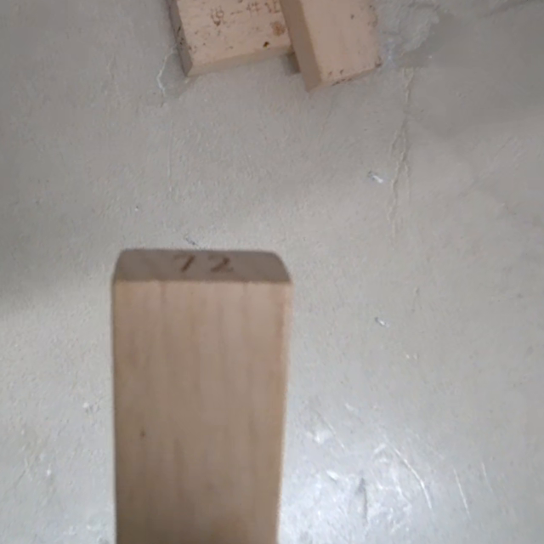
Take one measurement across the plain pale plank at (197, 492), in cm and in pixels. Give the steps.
Real span ≈ 2.4 cm
Edges: (116, 492), (279, 492)
Span in pixels = 279 − 116 = 163 px
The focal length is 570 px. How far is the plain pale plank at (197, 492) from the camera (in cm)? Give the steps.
Depth = focal length × real span ÷ span in pixels = 570 × 2.4 ÷ 163 = 8.4 cm
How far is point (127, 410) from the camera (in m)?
0.080
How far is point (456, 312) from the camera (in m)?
0.232
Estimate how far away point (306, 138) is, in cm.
22.5
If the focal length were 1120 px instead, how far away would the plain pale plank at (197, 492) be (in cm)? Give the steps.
Depth = focal length × real span ÷ span in pixels = 1120 × 2.4 ÷ 163 = 16.5 cm
